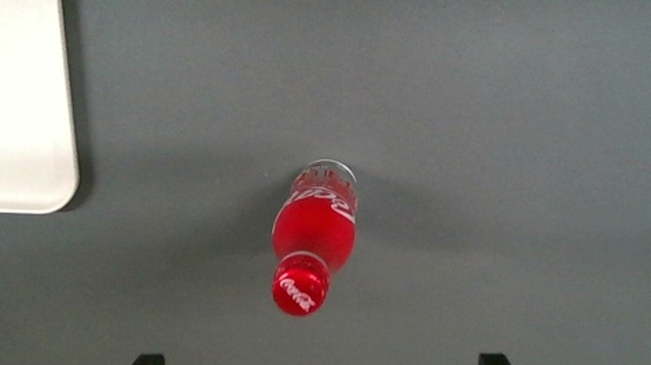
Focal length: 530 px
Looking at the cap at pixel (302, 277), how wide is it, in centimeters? Approximately 2.6 cm
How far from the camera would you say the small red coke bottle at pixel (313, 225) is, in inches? Approximately 12.0 in
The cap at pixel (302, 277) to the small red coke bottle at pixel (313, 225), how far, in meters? Approximately 0.058 m
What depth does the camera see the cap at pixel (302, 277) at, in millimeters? Approximately 251 mm
